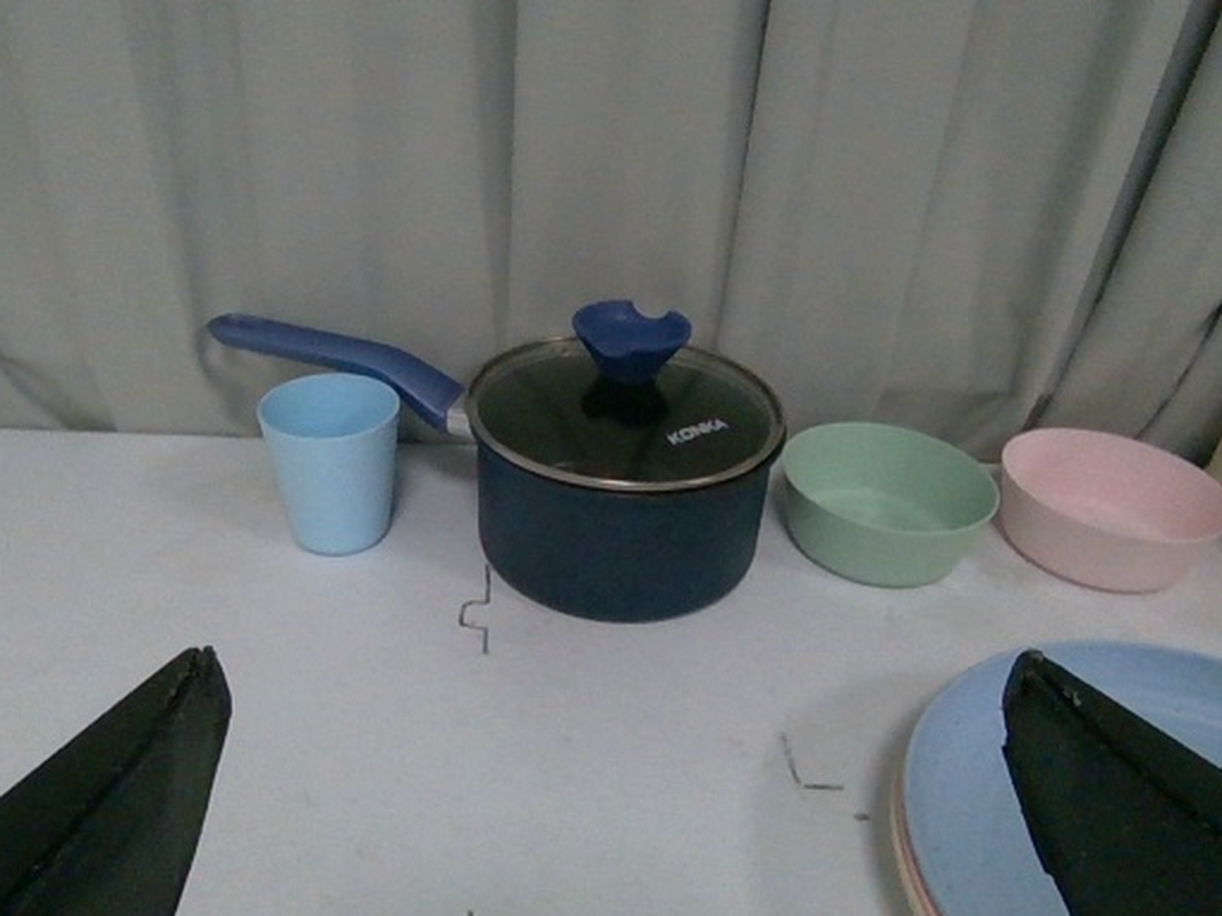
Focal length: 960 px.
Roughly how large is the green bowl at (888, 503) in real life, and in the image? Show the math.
True span: about 11.6 cm
Edges: (785, 504), (996, 504)
Apparent span = 996 - 785 = 211 px
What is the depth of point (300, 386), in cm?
54.4
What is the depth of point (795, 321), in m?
0.571
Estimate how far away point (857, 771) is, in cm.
41.7
